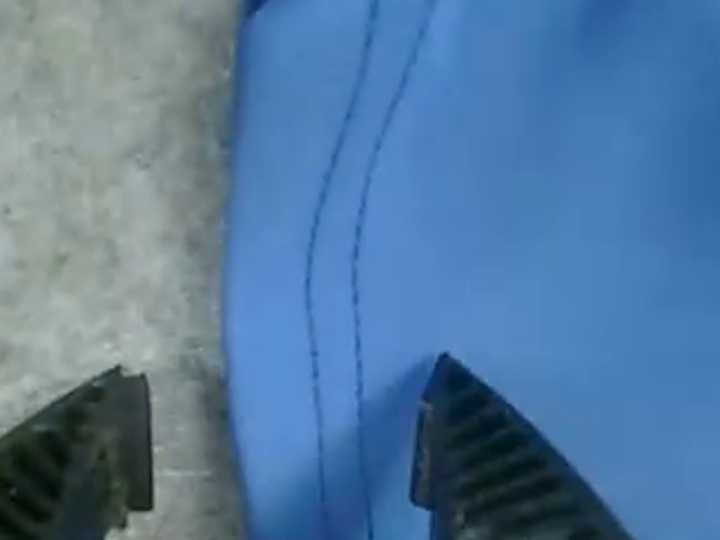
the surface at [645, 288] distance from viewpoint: 5.1 inches.
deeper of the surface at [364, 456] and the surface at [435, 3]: The surface at [364, 456].
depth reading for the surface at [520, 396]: 5.2 inches.
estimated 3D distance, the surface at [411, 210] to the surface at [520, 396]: 1.2 inches.
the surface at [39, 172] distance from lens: 4.4 inches.
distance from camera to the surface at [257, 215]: 4.6 inches.
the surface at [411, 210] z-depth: 4.7 inches.
